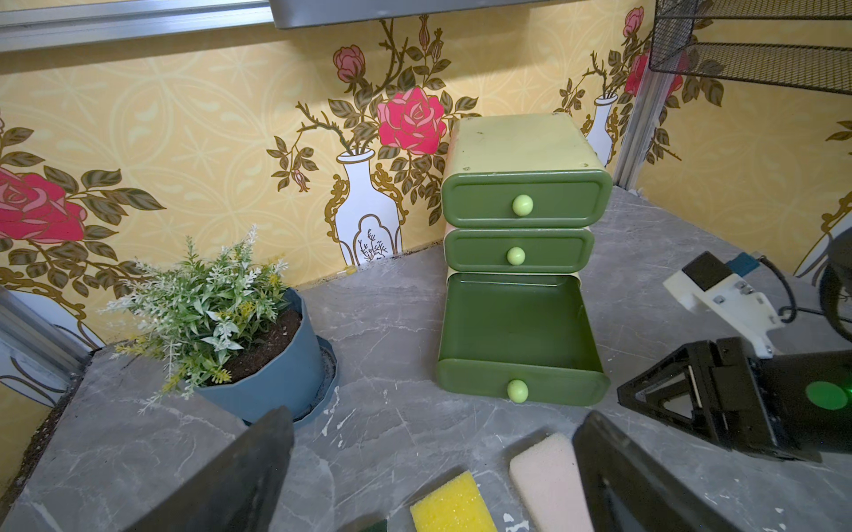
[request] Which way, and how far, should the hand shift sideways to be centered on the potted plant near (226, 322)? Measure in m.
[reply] left: 0.188m
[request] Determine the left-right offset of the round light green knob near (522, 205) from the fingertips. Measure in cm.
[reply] right: 11.1cm
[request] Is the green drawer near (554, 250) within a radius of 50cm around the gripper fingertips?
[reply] yes
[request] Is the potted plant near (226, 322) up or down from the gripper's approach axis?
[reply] down
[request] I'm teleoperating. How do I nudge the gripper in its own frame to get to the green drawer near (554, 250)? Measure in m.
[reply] right: 0.161m, down: 0.075m and forward: 0.280m
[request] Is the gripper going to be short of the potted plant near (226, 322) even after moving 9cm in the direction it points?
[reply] yes
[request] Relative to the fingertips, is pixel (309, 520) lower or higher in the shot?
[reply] lower
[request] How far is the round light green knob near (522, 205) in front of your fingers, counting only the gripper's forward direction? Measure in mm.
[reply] 278mm
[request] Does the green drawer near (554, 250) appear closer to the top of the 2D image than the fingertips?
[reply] yes
